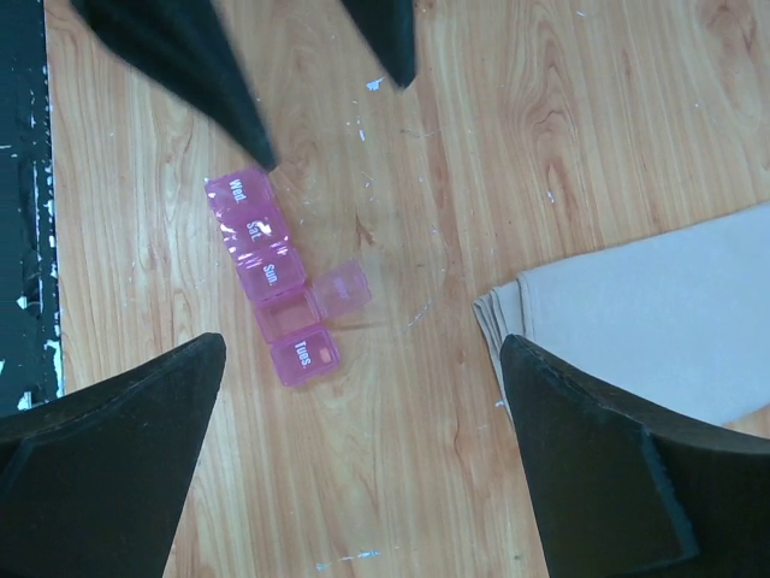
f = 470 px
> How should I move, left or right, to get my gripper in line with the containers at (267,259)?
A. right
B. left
B
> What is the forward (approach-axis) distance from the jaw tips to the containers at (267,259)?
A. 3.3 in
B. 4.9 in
B
